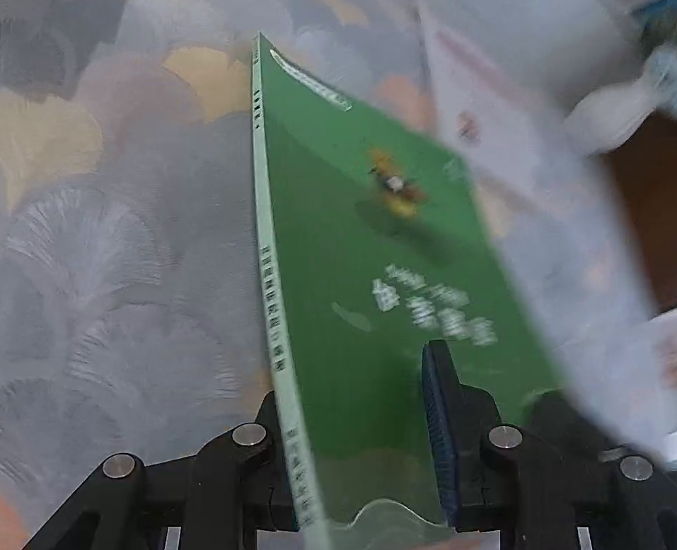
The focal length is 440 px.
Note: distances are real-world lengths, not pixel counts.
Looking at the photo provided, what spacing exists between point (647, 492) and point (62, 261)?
16.2cm

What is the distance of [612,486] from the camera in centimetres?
6.1

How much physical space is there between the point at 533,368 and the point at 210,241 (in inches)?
5.77

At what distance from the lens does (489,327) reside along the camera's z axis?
0.590 ft

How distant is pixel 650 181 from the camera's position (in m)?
0.585

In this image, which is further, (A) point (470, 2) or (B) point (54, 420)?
(A) point (470, 2)

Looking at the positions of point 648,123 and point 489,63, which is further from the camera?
point 648,123

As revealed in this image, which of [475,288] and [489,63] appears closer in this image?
[475,288]

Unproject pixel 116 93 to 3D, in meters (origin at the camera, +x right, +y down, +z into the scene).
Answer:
(-0.091, -0.070, 0.148)

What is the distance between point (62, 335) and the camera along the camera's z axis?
11.3 centimetres

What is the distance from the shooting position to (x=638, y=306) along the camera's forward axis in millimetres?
476

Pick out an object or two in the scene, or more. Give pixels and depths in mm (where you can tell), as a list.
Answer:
- green book [377, 276]
- patterned cloth [29, 230]: 115 mm
- white book [496, 124]: 357 mm

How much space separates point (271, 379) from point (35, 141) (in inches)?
4.79

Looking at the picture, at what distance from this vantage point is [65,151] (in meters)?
0.129

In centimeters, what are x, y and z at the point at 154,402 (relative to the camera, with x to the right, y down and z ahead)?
(-5.8, 4.1, 12.4)

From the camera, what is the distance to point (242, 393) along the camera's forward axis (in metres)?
0.144

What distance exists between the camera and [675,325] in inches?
23.18

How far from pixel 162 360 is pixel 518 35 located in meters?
0.639
